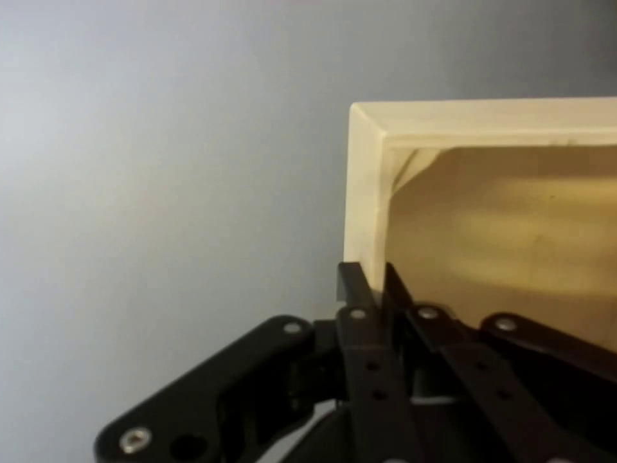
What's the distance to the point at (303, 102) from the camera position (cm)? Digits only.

43.6

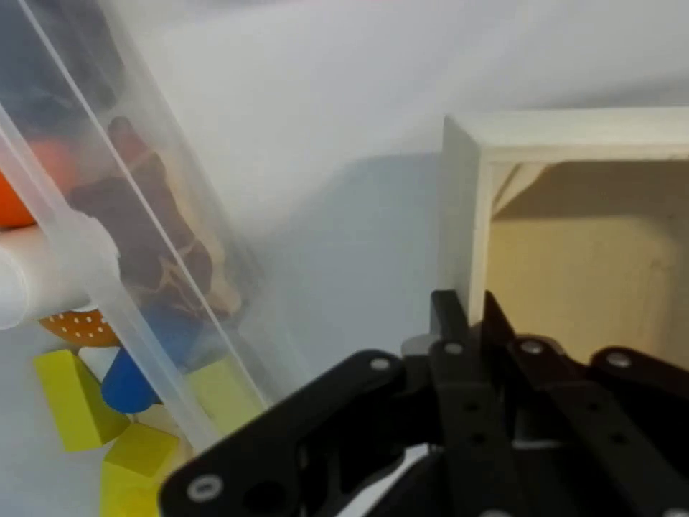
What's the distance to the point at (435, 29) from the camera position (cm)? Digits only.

21.0

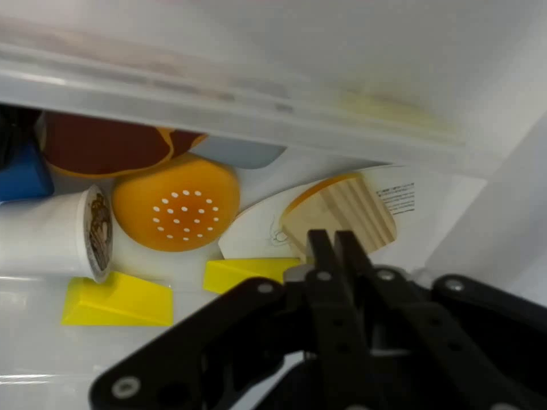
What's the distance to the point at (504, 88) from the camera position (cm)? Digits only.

25.5

